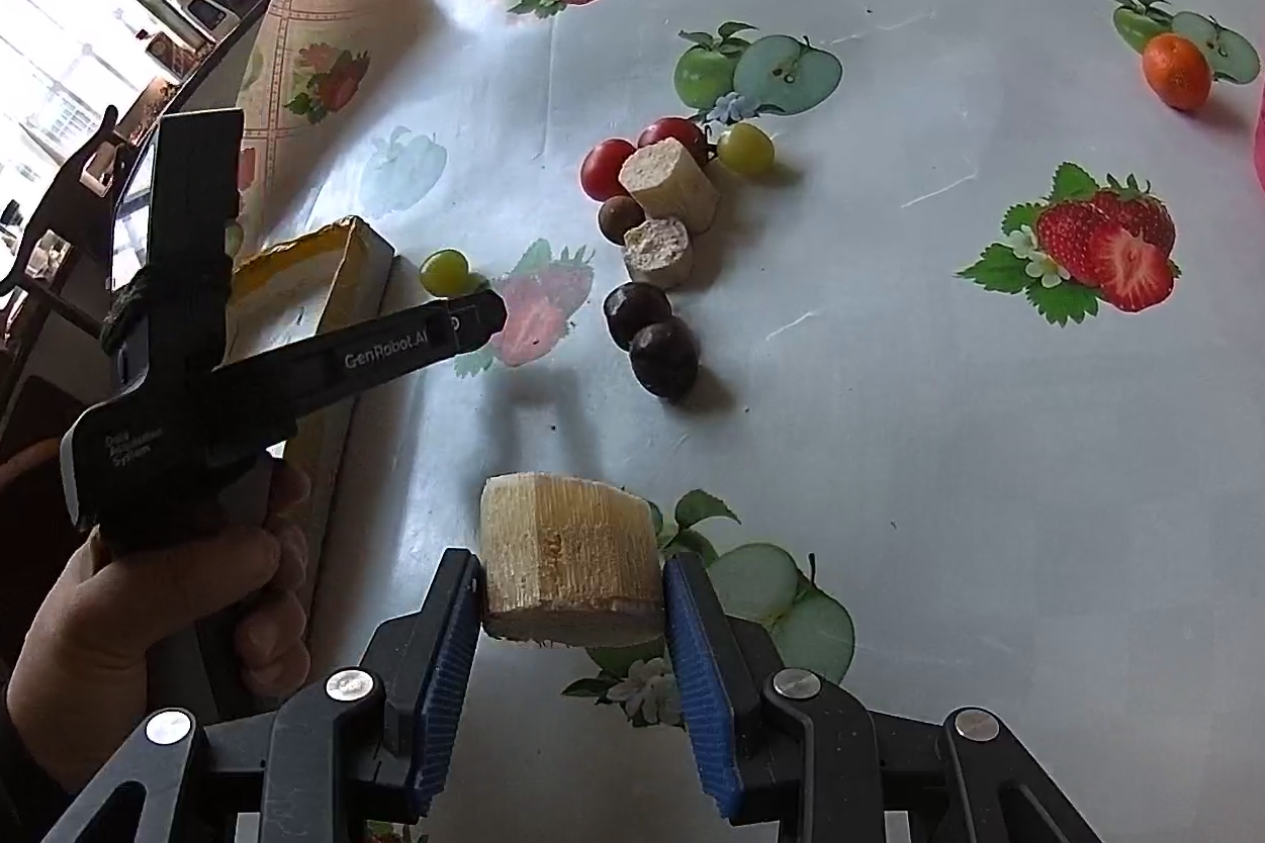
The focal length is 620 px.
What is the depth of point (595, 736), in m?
0.177
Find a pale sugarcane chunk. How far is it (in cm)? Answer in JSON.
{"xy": [570, 548], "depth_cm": 11.3}
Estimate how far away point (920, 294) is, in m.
0.192
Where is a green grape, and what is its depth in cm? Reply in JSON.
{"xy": [744, 147], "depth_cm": 25.0}
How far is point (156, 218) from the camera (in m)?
0.135
